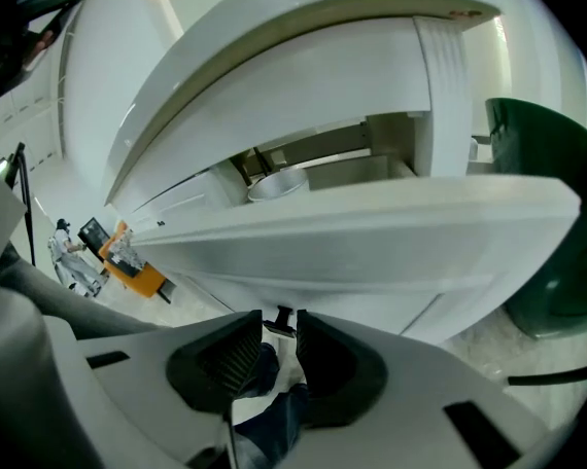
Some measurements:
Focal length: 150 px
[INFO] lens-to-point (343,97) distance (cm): 12
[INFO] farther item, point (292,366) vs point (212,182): point (292,366)
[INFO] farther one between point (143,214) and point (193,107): point (143,214)
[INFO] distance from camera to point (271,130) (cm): 16
